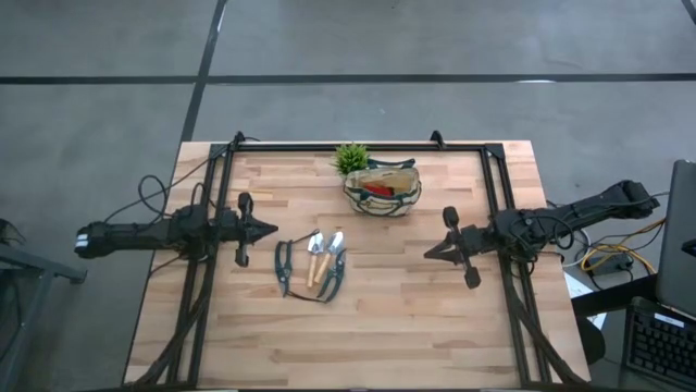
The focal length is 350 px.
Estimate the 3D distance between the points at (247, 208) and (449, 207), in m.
0.51
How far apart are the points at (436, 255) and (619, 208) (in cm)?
39.7
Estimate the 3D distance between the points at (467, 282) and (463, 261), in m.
0.05
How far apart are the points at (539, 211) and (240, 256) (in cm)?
69.6
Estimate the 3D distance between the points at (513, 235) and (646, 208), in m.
0.33
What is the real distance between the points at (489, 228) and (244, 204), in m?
0.59
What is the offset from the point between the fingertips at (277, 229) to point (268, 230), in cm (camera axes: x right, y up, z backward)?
-2.2, -0.2, 1.1
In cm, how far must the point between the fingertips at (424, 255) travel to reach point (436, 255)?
2.8
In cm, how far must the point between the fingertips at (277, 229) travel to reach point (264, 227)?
3.3
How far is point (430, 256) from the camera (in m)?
0.80
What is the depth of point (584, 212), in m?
0.75
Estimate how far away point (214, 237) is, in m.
0.86
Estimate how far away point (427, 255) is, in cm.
80.5
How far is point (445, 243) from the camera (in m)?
0.80
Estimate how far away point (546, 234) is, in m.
0.76
